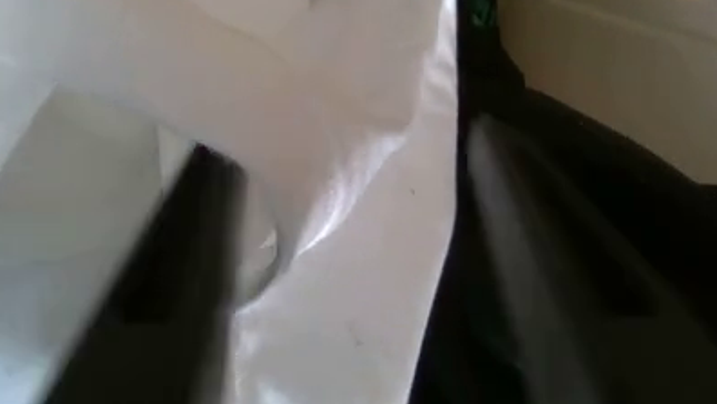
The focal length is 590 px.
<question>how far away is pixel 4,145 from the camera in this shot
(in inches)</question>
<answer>6.5 in</answer>
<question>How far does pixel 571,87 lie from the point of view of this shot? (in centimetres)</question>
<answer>41.4 cm</answer>
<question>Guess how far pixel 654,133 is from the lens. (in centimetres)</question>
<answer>36.2 cm</answer>
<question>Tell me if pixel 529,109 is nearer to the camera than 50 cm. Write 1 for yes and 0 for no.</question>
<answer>1</answer>
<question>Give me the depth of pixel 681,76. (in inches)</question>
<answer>14.1 in</answer>
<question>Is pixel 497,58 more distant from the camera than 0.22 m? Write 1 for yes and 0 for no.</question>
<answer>1</answer>
